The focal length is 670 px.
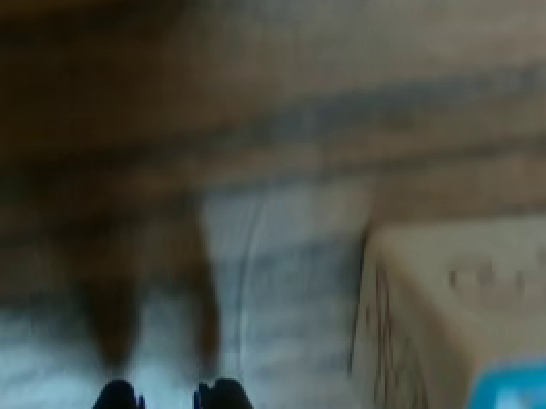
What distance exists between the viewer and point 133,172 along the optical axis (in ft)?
0.283

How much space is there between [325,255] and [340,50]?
0.030 m

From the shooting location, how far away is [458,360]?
0.078 m

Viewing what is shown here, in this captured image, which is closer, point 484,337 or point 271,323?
point 484,337

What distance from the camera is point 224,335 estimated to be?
3.99 inches

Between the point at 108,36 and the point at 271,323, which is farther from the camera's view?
the point at 271,323

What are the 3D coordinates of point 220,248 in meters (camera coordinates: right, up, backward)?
(-0.008, -0.006, -0.094)

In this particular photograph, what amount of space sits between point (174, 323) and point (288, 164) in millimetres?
29

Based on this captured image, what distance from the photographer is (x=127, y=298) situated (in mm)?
94

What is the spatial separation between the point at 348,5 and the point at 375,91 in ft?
0.040

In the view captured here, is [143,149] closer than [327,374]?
Yes

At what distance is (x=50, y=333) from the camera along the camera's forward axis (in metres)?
0.094

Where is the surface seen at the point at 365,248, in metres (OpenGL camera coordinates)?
(0.013, -0.006, -0.100)

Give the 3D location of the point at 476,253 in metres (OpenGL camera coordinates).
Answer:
(0.026, -0.006, -0.094)

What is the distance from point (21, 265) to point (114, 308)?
0.015m

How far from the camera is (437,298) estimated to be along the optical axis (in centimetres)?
8.5

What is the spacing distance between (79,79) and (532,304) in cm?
6.0

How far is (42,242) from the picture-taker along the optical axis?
0.087m

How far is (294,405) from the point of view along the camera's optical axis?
111 millimetres

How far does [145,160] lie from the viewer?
0.281 feet
